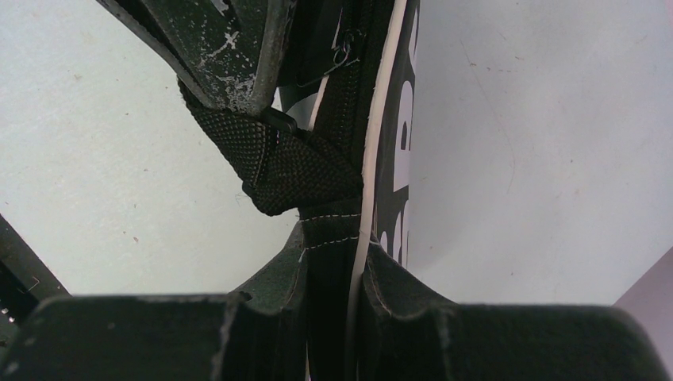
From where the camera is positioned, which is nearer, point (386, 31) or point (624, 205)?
point (386, 31)

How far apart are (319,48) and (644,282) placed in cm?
58.0

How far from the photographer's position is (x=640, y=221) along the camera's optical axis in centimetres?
44.5

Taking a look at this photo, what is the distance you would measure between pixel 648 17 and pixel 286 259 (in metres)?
0.554

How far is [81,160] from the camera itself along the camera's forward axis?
237 millimetres

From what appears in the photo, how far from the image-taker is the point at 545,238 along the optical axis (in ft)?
1.284

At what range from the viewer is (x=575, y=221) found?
406 mm

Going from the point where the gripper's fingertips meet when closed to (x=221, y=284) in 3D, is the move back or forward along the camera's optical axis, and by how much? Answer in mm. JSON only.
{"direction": "forward", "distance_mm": 126}

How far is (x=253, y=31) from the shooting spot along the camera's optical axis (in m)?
0.075

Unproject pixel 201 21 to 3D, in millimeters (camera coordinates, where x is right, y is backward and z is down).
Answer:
(-30, -75, -37)

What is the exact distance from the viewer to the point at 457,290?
14.01 inches

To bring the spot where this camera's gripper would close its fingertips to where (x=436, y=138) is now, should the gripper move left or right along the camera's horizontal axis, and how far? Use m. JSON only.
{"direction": "right", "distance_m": 0.096}

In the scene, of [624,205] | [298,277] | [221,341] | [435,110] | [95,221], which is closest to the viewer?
[221,341]

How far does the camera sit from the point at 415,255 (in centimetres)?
33.6

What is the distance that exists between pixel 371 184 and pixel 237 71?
0.043 m

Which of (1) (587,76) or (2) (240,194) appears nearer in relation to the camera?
(2) (240,194)

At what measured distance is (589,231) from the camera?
0.415m

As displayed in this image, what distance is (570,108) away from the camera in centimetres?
38.7

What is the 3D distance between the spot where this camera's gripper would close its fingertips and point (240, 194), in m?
0.148

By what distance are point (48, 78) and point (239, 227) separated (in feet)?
0.534

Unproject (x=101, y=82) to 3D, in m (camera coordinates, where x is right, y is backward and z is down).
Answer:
(-0.167, -0.237, -0.075)

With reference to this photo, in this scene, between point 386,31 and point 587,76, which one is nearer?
point 386,31

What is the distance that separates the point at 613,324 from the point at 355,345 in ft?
0.240

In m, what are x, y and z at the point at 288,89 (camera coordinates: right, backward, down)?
(-0.014, -0.096, -0.028)

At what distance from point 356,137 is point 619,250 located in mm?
505

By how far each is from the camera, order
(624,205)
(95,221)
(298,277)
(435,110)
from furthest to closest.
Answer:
(624,205), (435,110), (95,221), (298,277)

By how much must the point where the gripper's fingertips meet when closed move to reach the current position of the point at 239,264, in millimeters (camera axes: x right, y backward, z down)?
(-80, -129, 44)
